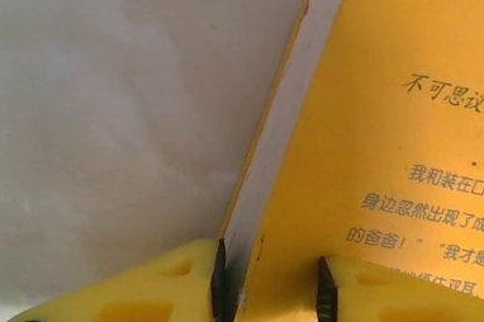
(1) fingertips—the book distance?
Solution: Approximately 4.5 centimeters
